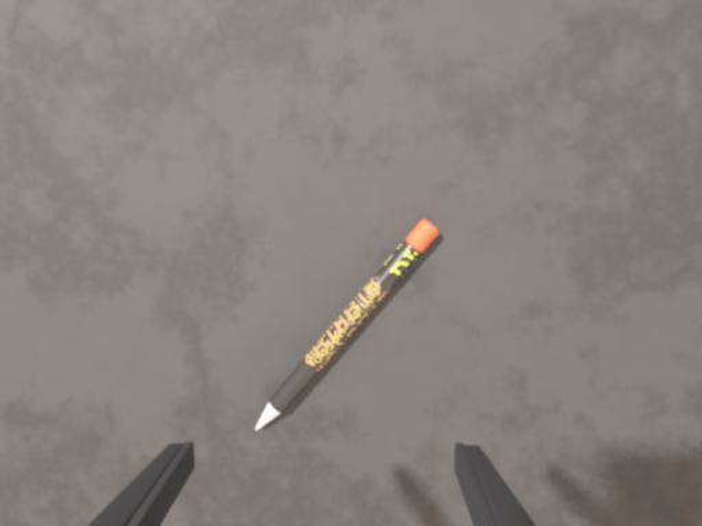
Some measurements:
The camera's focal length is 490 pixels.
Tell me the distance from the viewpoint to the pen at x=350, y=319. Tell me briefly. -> Depth: 24.7 centimetres.
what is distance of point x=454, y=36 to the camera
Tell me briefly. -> Maybe 23.5 centimetres.
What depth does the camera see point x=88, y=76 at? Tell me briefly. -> Roughly 25.2 centimetres from the viewpoint.
